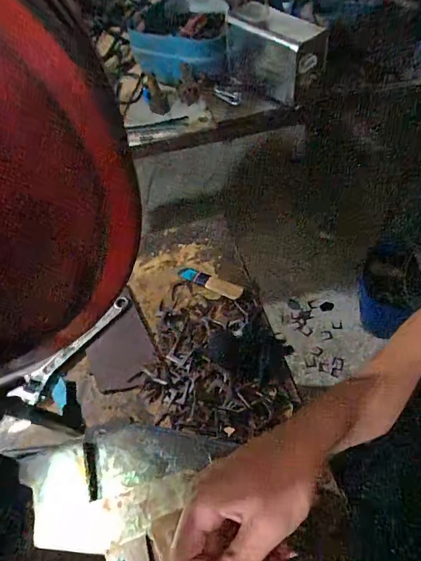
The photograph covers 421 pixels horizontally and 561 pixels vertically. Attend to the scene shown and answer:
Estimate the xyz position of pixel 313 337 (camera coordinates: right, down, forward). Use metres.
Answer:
(0.373, 0.204, 1.479)

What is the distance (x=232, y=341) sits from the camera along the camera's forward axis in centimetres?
60.7

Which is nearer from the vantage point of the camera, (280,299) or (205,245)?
(205,245)

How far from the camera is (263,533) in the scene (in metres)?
0.26

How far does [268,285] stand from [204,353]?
95.2 cm

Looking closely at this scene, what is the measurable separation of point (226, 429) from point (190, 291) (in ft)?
0.77

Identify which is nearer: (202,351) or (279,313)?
(202,351)

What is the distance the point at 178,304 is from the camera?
2.225 ft

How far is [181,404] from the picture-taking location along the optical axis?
0.58m

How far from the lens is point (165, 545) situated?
1.294 feet

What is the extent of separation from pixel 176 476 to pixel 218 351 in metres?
0.21

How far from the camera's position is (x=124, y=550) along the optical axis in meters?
0.39

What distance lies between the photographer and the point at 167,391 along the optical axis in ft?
1.94

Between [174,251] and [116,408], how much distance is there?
0.29m

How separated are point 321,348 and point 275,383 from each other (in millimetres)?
932

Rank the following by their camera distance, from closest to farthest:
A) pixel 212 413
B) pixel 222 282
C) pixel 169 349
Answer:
pixel 212 413
pixel 169 349
pixel 222 282

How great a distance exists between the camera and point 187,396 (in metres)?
0.58

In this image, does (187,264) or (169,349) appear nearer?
(169,349)

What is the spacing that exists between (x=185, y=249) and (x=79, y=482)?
0.42 metres

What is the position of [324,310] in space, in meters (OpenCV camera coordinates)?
(0.428, 0.113, 1.536)

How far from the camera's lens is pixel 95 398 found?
0.60m

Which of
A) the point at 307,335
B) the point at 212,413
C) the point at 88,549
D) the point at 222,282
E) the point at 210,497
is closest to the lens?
the point at 210,497

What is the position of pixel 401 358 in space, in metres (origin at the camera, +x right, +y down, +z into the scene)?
(0.170, 0.069, 0.365)
